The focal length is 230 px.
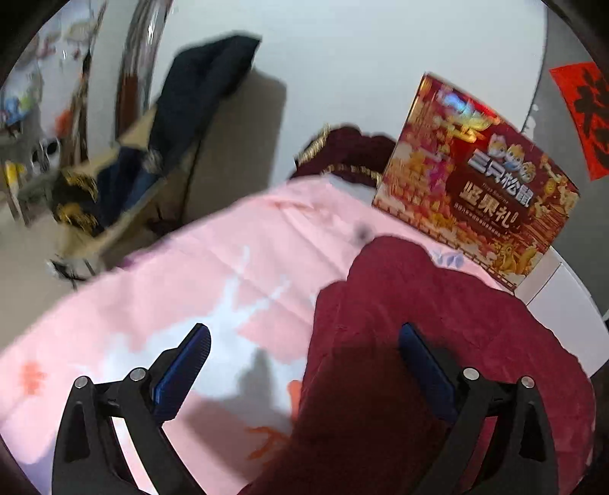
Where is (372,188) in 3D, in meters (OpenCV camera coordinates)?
(0.162, -0.171, 0.529)

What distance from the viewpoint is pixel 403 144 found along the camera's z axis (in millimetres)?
359

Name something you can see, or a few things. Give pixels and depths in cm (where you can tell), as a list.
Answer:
- pink sheet (213, 274): 19.9 cm
- dark red garment (433, 340)

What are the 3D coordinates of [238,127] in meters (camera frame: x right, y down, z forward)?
(-0.241, -0.476, 0.725)

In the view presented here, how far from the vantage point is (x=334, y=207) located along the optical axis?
35.1 cm

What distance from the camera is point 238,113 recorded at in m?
0.695

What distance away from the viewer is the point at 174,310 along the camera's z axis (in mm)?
159

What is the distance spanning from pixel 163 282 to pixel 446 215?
1.496 feet

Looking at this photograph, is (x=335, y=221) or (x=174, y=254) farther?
(x=335, y=221)

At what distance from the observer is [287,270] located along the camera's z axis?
23.0cm

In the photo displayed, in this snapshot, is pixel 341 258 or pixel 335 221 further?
pixel 335 221

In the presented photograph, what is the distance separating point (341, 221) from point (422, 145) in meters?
0.217

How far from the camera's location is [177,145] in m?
0.499

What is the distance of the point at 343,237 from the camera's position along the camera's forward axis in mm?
298

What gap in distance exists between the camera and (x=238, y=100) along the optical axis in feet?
2.189

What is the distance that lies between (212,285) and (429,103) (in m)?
0.424

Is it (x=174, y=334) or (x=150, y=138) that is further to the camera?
(x=150, y=138)

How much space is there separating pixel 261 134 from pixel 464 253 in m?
0.696
